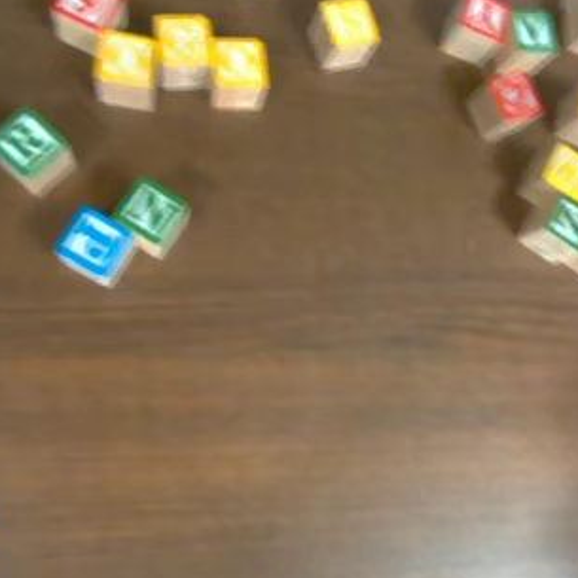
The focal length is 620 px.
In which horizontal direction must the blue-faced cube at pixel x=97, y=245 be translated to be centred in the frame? right
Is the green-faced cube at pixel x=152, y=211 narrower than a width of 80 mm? yes
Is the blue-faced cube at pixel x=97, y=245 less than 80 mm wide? yes
